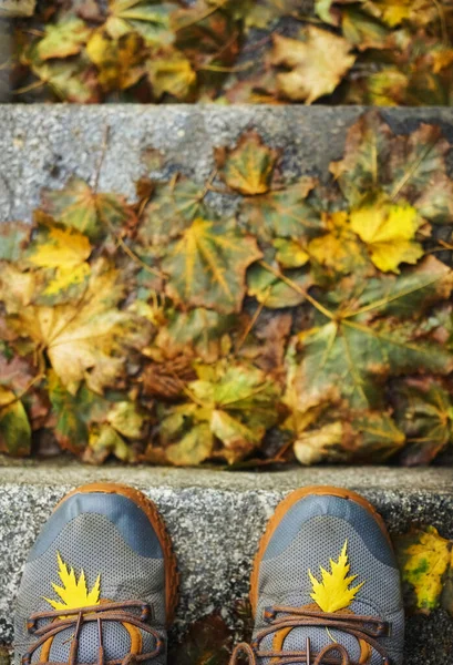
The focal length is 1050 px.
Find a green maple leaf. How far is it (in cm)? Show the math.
Position in the image: (220, 415)
Edges: (166, 452), (270, 380)
Span in the image = √((270 − 166)² + (452 − 380)²) = 126 px
Physical span ≈ 10.4 cm
Distance = focal length × physical span / span in the image = 1050 × 10.4 / 126 = 86.7 cm
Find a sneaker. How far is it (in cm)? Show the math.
Position in the image: (325, 584)
Edges: (325, 664), (327, 489)
Span in the image = √((327 − 325)² + (664 − 489)²) = 175 px
Physical span ≈ 13.4 cm
Distance = focal length × physical span / span in the image = 1050 × 13.4 / 175 = 80.4 cm
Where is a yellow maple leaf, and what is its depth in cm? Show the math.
Position in the image: (311, 63)
Edges: (277, 78), (350, 47)
Span in the image = √((350 − 277)² + (78 − 47)²) = 79 px
Physical span ≈ 6.9 cm
Distance = focal length × physical span / span in the image = 1050 × 6.9 / 79 = 91.7 cm
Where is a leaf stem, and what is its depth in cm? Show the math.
Position in the image: (297, 289)
Edges: (259, 261), (333, 318)
Span in the image = √((333 − 259)² + (318 − 261)²) = 93 px
Physical span ≈ 7.7 cm
Distance = focal length × physical span / span in the image = 1050 × 7.7 / 93 = 86.9 cm
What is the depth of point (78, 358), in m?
0.86
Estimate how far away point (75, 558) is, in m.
0.81
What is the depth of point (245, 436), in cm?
86.1
